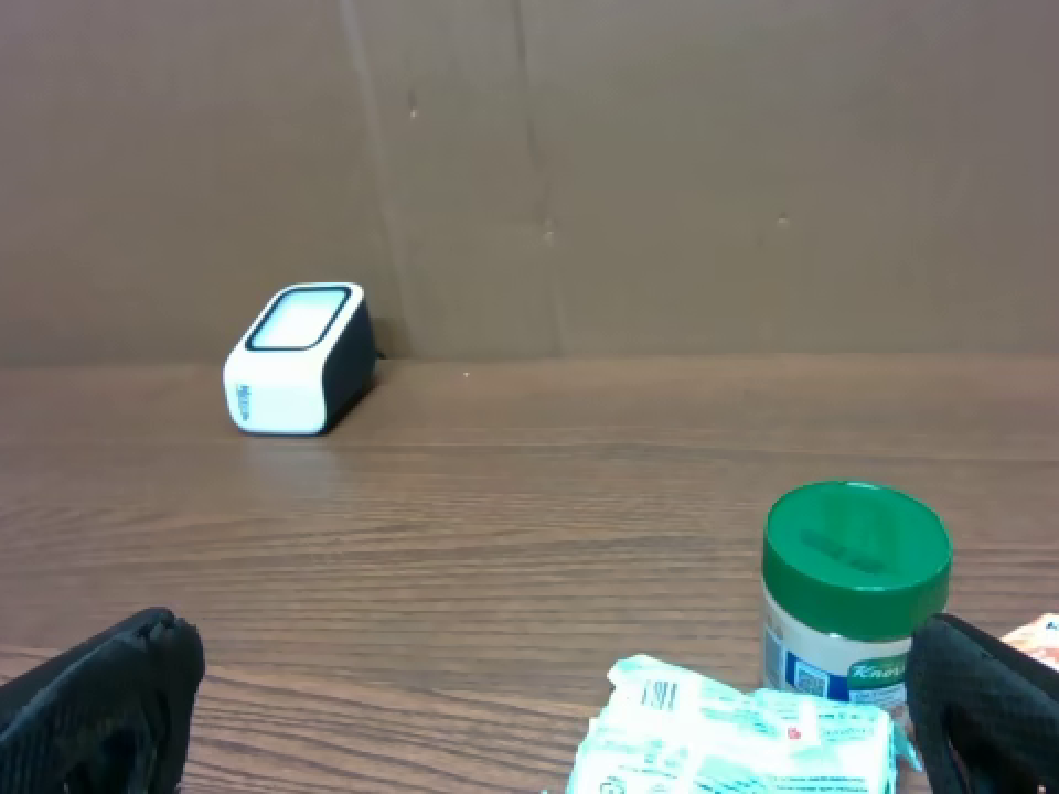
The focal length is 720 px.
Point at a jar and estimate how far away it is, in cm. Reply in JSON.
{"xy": [854, 572], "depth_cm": 24.4}
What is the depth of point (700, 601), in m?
0.355
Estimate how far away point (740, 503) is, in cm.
42.4
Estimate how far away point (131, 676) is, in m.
0.078
